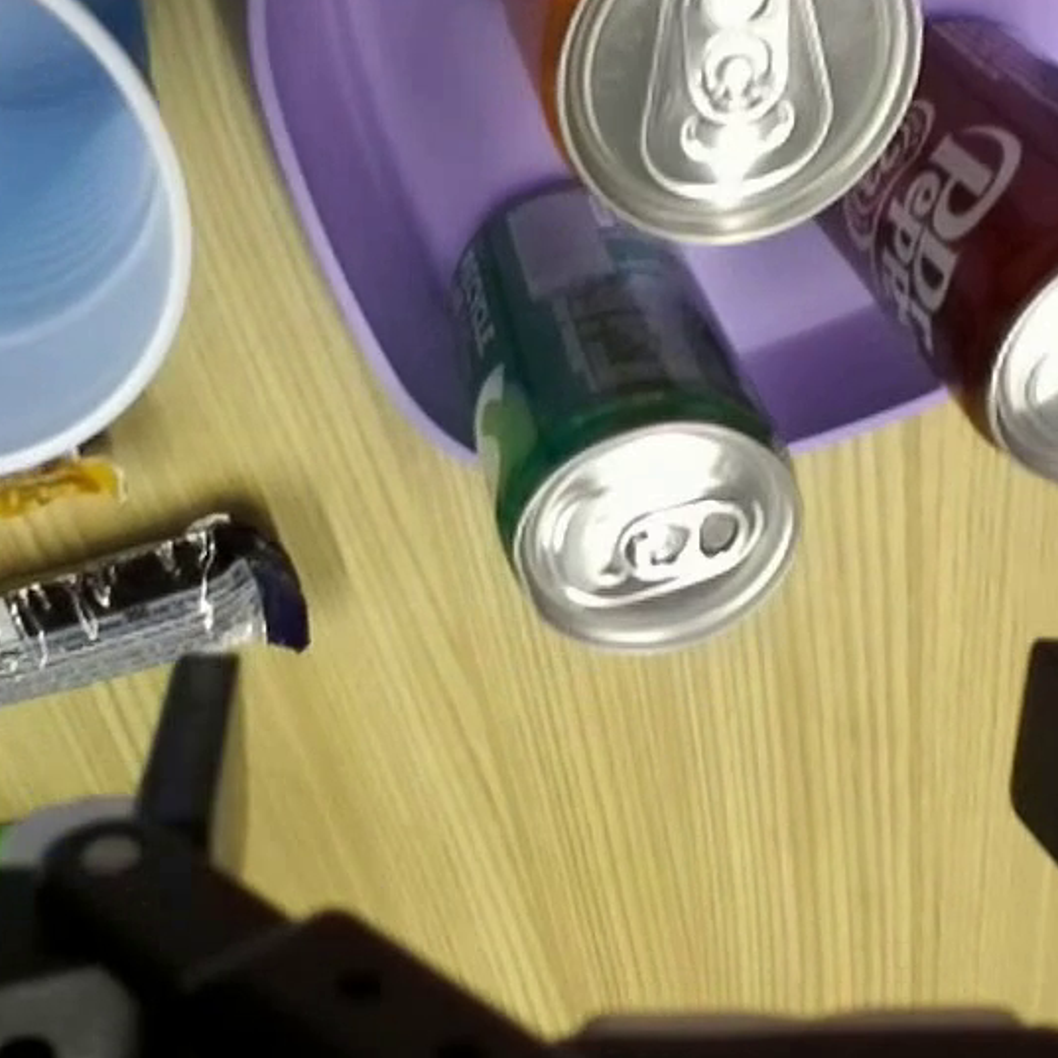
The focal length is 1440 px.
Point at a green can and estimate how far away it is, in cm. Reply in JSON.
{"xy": [627, 420], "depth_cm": 25.1}
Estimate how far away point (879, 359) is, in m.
0.36
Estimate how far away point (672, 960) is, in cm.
51.9
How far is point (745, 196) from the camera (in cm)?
21.5
